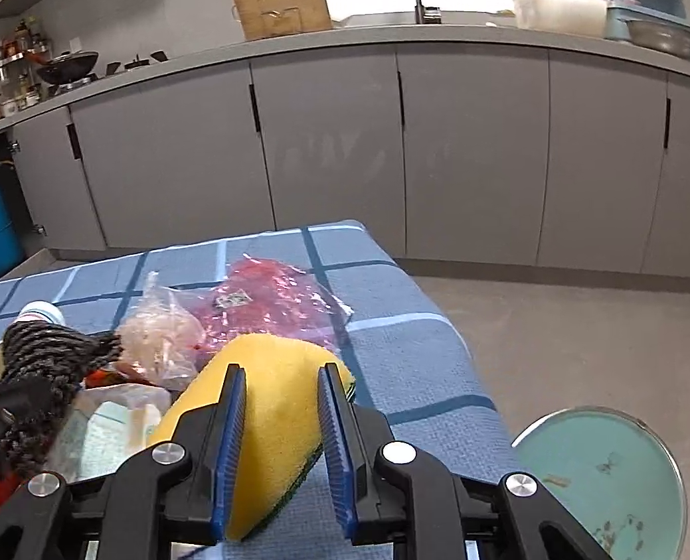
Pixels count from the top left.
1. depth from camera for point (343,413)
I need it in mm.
95 mm.
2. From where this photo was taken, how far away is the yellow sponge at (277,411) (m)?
0.116 m.
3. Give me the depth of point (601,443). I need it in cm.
34.3 cm.
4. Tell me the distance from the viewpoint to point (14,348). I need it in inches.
7.0 in.
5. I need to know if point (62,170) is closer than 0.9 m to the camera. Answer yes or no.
No.
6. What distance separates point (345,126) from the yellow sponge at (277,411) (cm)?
110.0 cm.
